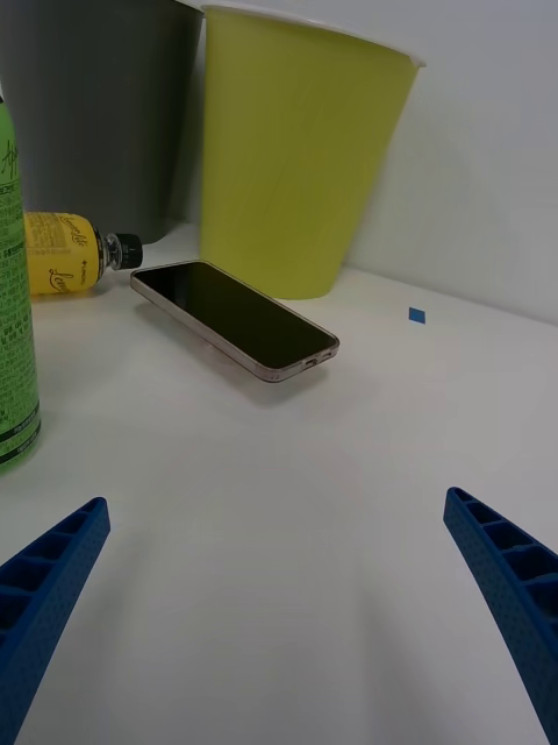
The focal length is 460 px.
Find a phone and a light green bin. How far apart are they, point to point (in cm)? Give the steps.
Phone: pixel (234, 317), depth ~ 33.5 cm
Light green bin: pixel (302, 150), depth ~ 39.3 cm
Offset across the image ~ 16.1 cm
Depth offset = 39.3 - 33.5 = 5.8 cm
Total distance = sqrt(offset across the image**2 + depth offset**2) = sqrt(16.1**2 + 5.8**2) = 17.1 cm
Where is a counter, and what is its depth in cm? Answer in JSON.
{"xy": [349, 489], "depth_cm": 26.8}
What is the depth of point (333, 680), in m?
0.178
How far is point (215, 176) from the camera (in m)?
0.437
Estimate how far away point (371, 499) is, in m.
0.264
